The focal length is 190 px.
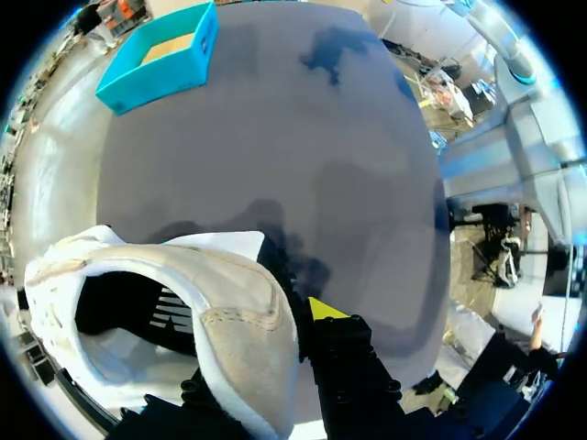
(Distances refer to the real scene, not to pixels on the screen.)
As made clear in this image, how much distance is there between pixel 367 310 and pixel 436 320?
0.940 feet

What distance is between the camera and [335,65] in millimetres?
413

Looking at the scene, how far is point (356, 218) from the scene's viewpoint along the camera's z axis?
39.3 centimetres

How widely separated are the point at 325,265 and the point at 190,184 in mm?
322

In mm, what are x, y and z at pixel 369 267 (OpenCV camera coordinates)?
(168, 92, 392)

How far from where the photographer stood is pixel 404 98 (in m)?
0.436

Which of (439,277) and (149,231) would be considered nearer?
(149,231)

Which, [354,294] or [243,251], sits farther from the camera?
[354,294]

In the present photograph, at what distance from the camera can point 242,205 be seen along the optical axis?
1.204ft

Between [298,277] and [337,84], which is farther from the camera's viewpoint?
[337,84]

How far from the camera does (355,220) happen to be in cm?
39.3

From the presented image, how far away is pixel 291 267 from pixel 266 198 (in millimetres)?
142

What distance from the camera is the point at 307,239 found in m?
0.379

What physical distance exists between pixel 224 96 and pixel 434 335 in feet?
2.970

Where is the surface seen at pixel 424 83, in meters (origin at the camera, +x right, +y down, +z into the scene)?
(1.527, -1.626, 1.384)

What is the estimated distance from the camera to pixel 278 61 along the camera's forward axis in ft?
1.293

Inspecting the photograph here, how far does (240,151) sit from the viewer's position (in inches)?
14.63

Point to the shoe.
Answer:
(234, 316)
